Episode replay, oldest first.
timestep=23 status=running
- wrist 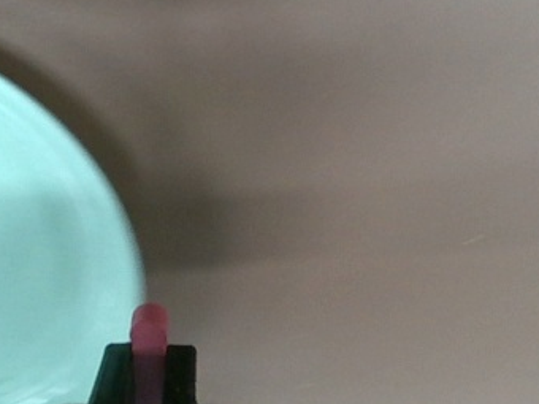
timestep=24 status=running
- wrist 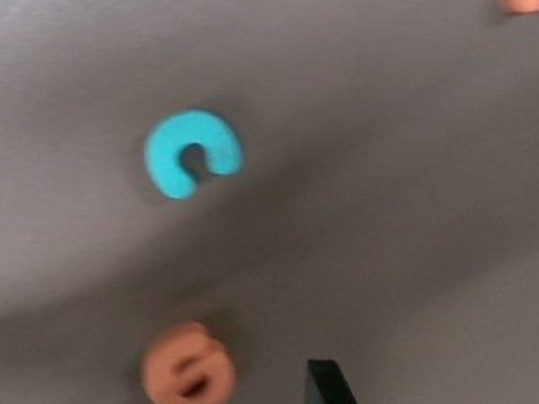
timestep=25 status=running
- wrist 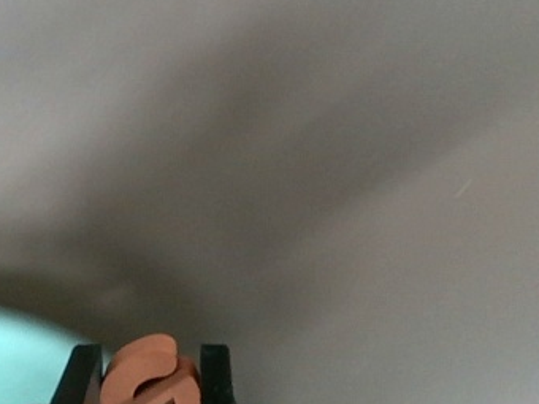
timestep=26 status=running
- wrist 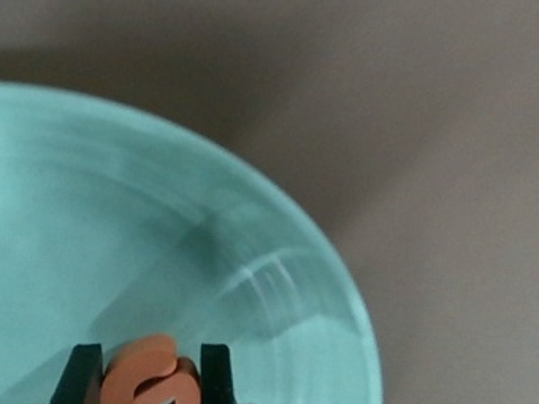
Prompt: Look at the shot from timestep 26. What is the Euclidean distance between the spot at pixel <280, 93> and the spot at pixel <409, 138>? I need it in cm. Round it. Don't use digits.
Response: four centimetres

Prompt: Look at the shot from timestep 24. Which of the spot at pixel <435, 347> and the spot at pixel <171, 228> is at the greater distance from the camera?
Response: the spot at pixel <435, 347>

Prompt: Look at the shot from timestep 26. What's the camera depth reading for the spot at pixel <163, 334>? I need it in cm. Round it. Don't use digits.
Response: fifteen centimetres

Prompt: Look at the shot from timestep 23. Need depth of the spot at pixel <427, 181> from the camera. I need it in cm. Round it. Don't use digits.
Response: twenty-four centimetres

